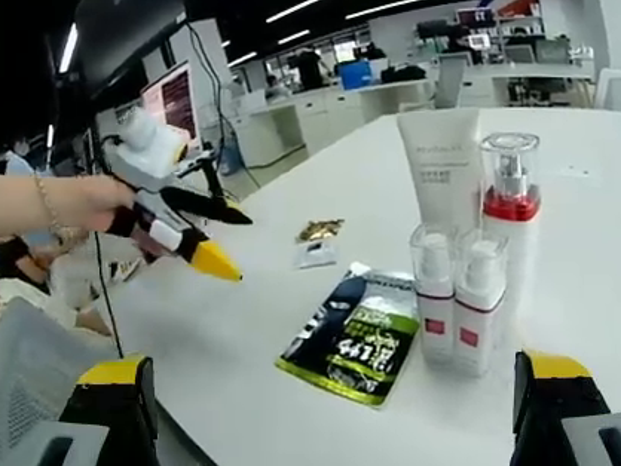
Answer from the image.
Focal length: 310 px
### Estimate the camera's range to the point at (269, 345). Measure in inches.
I'd say 12.4 inches.

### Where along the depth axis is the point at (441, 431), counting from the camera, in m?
Its depth is about 0.178 meters.

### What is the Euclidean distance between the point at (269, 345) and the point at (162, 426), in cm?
It's about 14.8 centimeters.

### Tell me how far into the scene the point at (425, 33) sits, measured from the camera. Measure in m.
4.368 meters from the camera.

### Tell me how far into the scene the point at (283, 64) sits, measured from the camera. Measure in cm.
Depth: 520.9 centimeters.

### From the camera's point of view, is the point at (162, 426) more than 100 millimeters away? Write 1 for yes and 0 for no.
1

